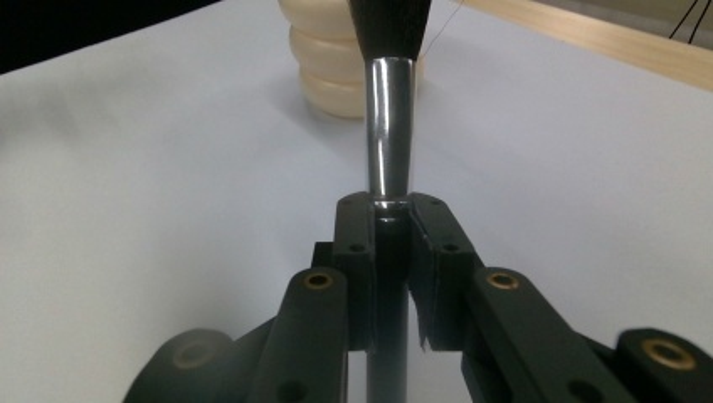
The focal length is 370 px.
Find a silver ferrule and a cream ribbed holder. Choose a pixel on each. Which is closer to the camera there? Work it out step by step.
Silver ferrule: at (389, 71), depth ≈ 7.8 cm
Cream ribbed holder: at (323, 36), depth ≈ 23.6 cm
Compare the depths: 7.8 < 23.6
Closer to the camera: silver ferrule
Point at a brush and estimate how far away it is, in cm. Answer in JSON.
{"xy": [389, 20], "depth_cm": 8.0}
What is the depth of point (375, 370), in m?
0.089
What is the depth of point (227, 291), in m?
0.200
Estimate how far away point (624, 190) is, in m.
0.215
